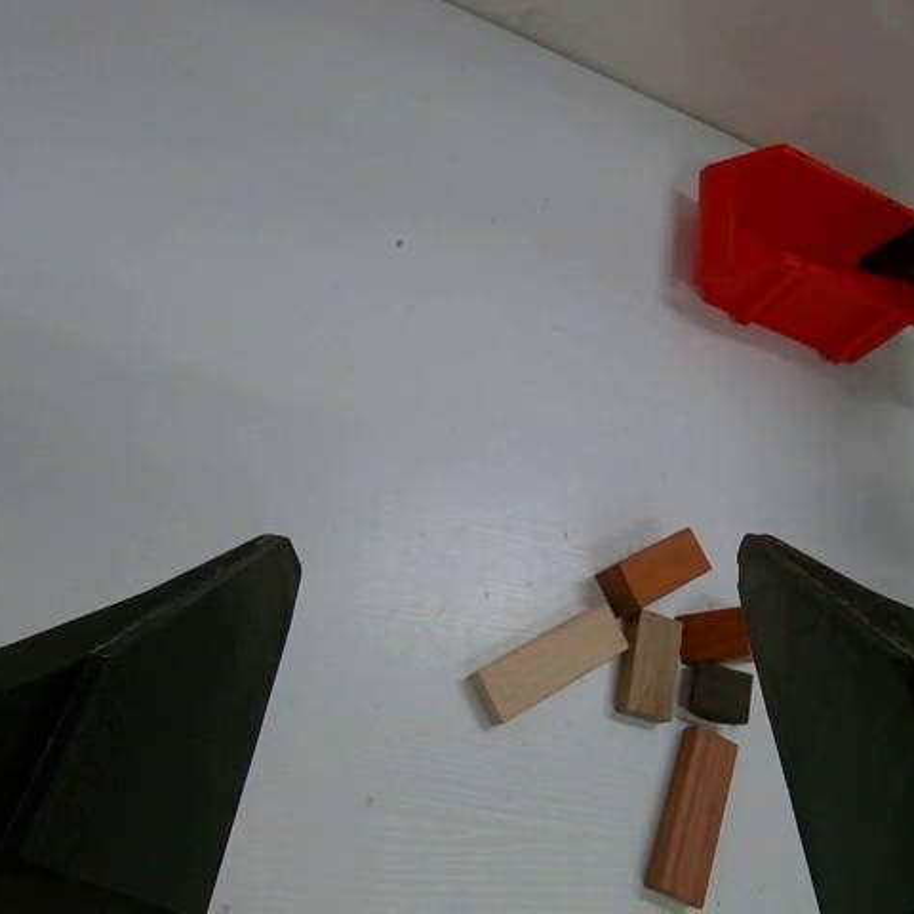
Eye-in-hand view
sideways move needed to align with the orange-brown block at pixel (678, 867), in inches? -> Best guess: 3.1 inches to the right.
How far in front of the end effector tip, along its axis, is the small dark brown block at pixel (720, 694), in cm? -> The small dark brown block at pixel (720, 694) is 9.0 centimeters ahead.
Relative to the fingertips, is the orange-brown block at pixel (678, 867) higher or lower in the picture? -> In the picture, the orange-brown block at pixel (678, 867) appears lower than the fingertips.
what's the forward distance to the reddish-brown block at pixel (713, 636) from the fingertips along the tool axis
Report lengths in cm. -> Approximately 12.2 centimeters.
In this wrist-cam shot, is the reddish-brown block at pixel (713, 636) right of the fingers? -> Yes
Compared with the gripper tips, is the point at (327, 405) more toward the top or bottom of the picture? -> The point at (327, 405) is closer to the top edge than the gripper tips.
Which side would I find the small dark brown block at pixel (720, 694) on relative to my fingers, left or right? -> I'd say right.
